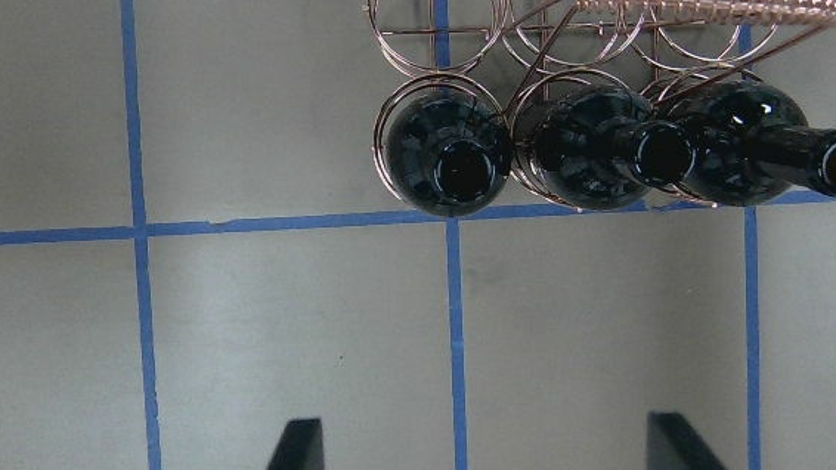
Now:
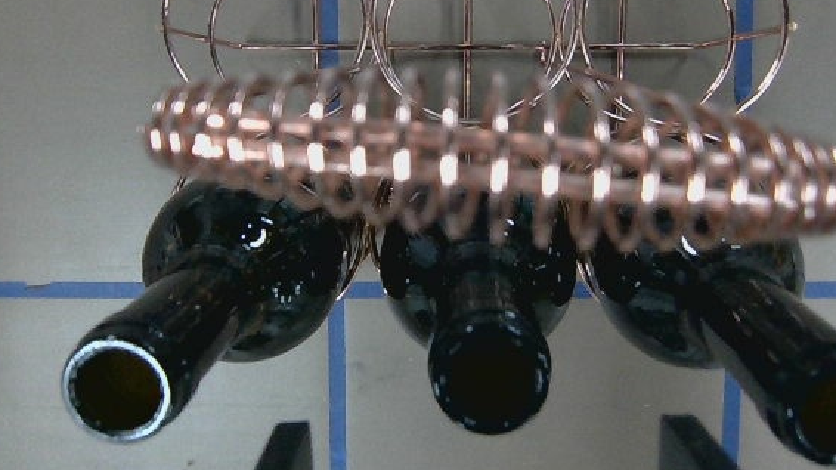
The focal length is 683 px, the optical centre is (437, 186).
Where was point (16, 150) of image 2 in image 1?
[203, 118]
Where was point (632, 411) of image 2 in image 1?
[679, 296]
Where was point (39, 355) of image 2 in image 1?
[220, 279]
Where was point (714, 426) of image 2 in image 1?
[740, 305]
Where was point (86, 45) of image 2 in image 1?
[257, 36]
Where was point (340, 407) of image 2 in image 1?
[458, 306]
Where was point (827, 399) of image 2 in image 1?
out of view
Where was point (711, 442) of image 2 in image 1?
on the gripper
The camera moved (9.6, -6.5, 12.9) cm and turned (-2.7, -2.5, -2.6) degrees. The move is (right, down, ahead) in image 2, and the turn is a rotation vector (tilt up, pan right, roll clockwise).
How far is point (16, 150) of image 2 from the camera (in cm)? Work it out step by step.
Same point in image 1: (203, 118)
Lens distortion: small
Without the rotation = (203, 118) rotated by (2.7, 2.5, 2.6) degrees = (239, 77)
Parallax in x = 239 - 16 = 223 px
Pixels from centre = 239 - 437 = -198 px
Depth = (focal length × move right - pixels from centre × move ahead) / parallax = (683 × 9.6 - (-198) × 12.9) / 223 = (6556.8 - (-2554.2)) / 223 = 9111 / 223 = 40.9 cm
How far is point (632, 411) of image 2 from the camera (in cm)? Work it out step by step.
Same point in image 1: (679, 296)
Lens distortion: small
Without the rotation = (679, 296) rotated by (2.7, 2.5, 2.6) degrees = (707, 276)
Parallax in y = 276 - 411 = -135 px
Pixels from centre = 276 - 186 = 90 px
Depth = (focal length × move down - pixels from centre × move ahead) / parallax = (683 × (-6.5) - 90 × 12.9) / (-135) = (-4439.5 - 1161) / (-135) = -5600.5 / (-135) = 41.5 cm
